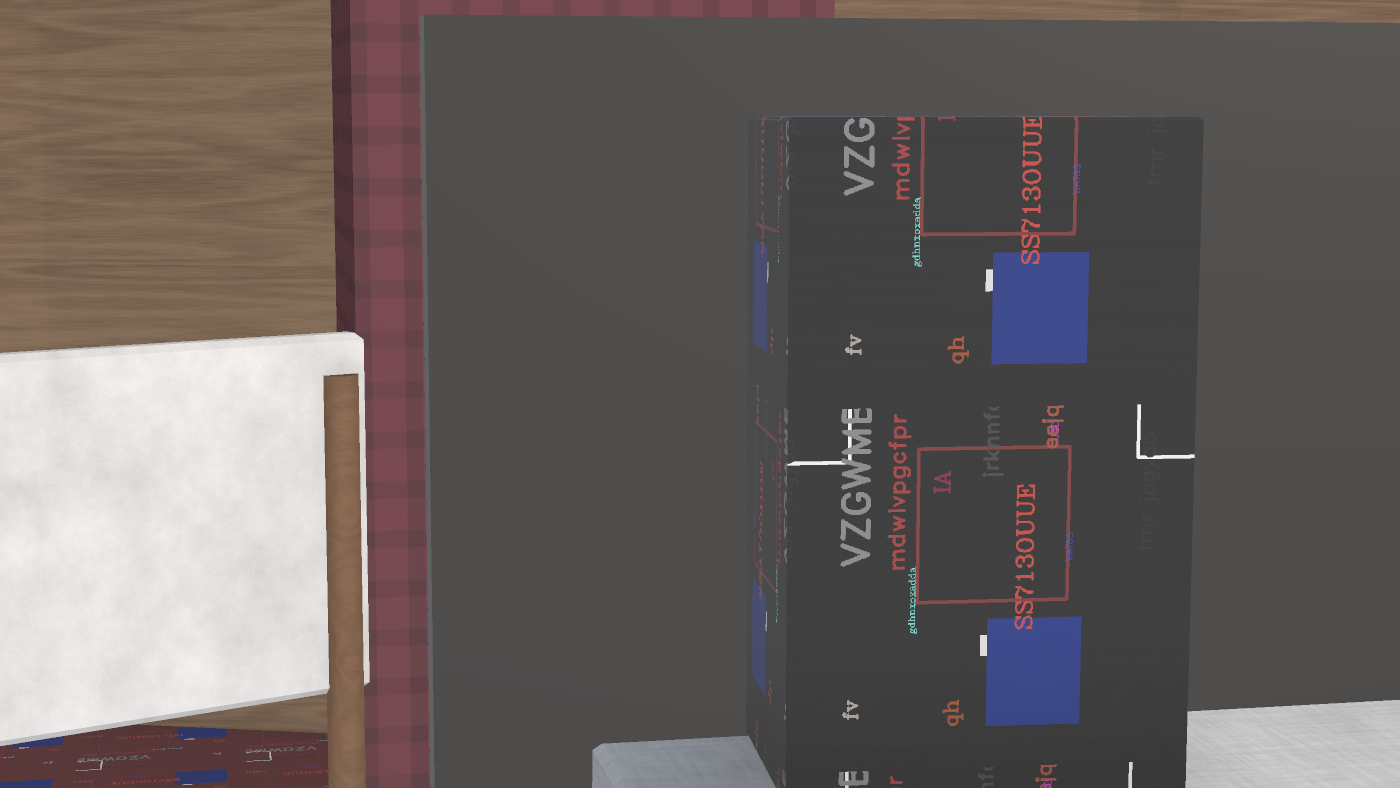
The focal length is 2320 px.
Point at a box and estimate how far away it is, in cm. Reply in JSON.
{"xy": [971, 449], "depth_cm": 51.2}
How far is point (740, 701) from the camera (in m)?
0.93
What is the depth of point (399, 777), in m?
2.71
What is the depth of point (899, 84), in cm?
91.3
